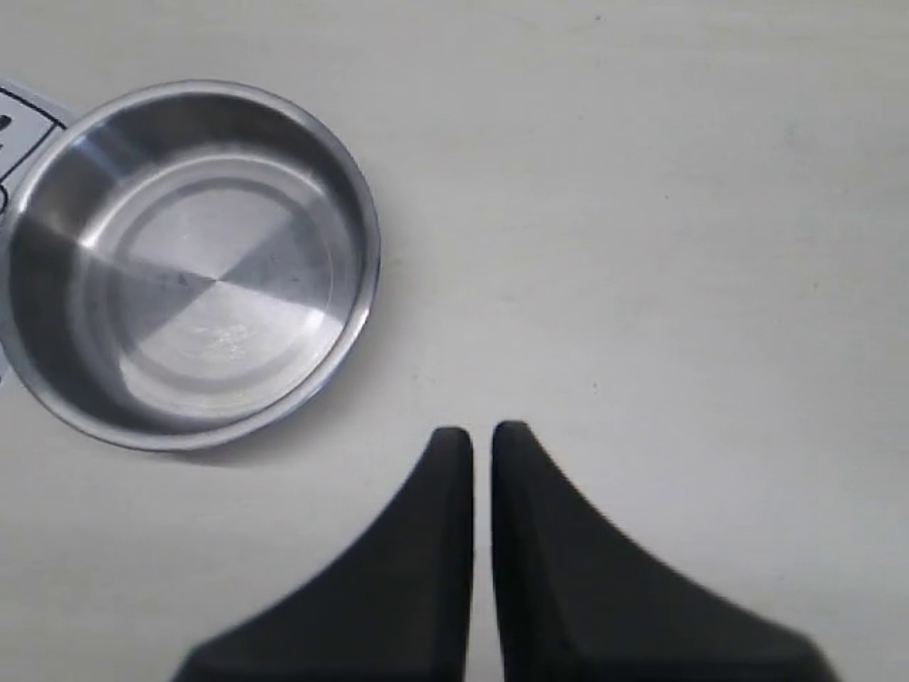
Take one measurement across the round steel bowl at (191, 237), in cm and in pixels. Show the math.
Real span: about 17.6 cm
Opposite edges: (189, 81), (189, 448)
Apparent span = 448 - 81 = 367 px
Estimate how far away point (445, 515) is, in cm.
8.4
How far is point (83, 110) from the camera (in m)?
0.39
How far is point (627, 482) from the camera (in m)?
0.34
